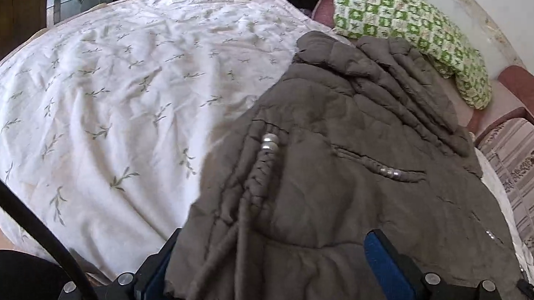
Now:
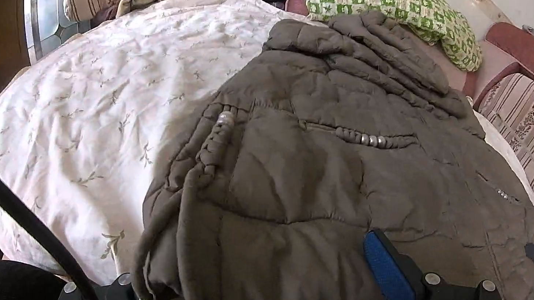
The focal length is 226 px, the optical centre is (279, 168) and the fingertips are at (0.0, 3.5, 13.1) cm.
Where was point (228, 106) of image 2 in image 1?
[271, 126]
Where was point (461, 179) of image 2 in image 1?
[458, 217]
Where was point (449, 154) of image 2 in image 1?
[451, 192]
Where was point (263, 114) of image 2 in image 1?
[303, 138]
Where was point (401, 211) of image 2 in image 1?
[409, 241]
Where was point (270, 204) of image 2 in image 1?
[306, 231]
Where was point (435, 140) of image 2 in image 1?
[440, 178]
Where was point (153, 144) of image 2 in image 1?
[196, 153]
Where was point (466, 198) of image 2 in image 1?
[460, 235]
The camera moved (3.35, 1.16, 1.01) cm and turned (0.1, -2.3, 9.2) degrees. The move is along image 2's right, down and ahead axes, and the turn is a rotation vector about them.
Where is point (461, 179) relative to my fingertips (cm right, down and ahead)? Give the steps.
In image 1: (458, 217)
Lens distortion: too large to triangulate
Depth by eye ≈ 18.5 cm
Right of the camera ≈ 19.6 cm
Down from the camera ≈ 1.2 cm
From the fingertips = (right, down, depth) - fingertips = (19.6, 1.2, 18.5) - (0.0, 3.5, 13.1) = (19.6, -2.3, 5.4) cm
Between the fingers? no
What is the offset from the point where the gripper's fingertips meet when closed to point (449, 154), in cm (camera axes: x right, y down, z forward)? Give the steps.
In image 1: (451, 192)
Lens distortion: too large to triangulate
Depth by eye ≈ 20.9 cm
Right of the camera ≈ 20.0 cm
Down from the camera ≈ -1.6 cm
From the fingertips = (right, down, depth) - fingertips = (20.0, -1.6, 20.9) - (0.0, 3.5, 13.1) = (20.0, -5.1, 7.8) cm
Between the fingers? no
